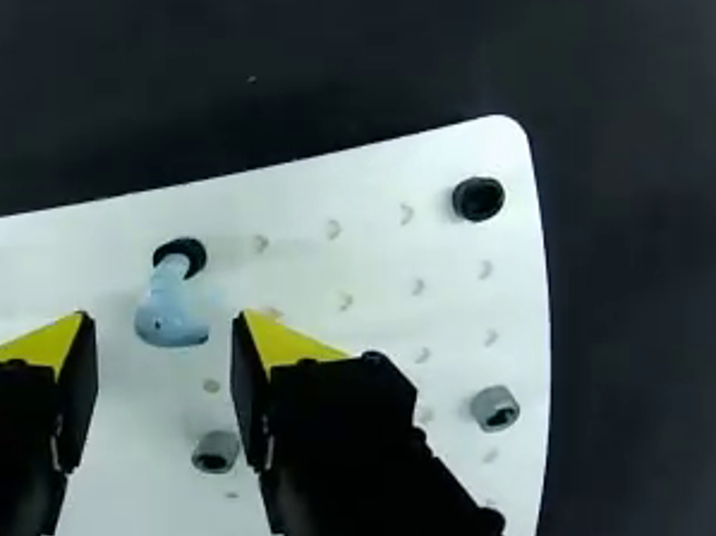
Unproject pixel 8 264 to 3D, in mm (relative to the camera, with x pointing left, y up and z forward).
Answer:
(108, -4, 133)

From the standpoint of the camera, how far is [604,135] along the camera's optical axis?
14.1cm

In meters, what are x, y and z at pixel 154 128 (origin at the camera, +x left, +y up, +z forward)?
(0.058, 0.040, 0.133)

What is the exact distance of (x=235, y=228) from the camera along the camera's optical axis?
135 mm

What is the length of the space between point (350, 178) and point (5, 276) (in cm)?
11.2

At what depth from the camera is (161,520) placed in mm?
150

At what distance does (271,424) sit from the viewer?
8.4 centimetres

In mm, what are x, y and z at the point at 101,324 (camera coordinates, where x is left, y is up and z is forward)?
(74, -20, 138)

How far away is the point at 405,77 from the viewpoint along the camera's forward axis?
135 millimetres

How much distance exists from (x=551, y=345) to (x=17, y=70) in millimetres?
192

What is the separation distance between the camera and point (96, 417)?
0.143 m

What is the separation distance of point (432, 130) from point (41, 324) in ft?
0.430

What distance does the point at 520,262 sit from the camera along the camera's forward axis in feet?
0.463

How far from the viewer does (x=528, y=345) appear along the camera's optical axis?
0.145m

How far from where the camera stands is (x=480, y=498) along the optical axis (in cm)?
15.4

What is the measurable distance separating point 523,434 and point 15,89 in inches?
7.79

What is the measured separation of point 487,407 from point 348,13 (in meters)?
0.119

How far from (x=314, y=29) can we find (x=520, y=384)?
0.395 ft
